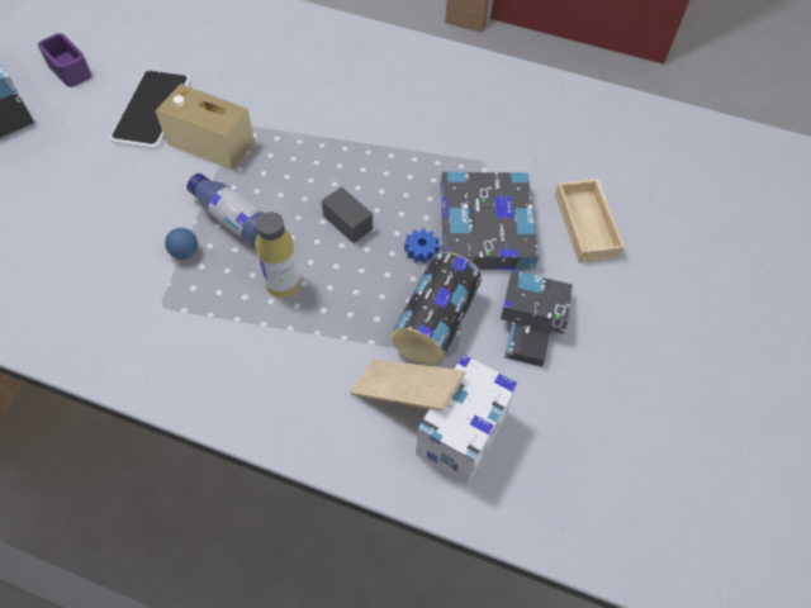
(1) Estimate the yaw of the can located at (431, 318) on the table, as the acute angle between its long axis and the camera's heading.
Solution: ~23°
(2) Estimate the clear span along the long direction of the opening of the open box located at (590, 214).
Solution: ~11 centimeters
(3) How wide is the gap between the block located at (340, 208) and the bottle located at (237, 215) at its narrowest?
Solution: ~6 centimeters
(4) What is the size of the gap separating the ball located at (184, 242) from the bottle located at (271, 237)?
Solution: ~9 centimeters
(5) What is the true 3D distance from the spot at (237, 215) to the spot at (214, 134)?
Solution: ~13 centimeters
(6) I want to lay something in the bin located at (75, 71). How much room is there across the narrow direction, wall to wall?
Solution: ~3 centimeters
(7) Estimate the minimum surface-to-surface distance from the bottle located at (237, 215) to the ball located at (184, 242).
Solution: ~3 centimeters
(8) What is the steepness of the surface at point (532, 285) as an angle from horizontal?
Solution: ~17°
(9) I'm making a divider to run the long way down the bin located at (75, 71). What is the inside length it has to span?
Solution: ~6 centimeters
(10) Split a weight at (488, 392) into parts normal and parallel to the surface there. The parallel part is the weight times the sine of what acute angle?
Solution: ~0°
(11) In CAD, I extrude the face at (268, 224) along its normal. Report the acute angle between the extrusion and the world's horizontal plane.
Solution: ~89°
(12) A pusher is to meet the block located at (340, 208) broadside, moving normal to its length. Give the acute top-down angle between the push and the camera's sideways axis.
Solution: ~46°
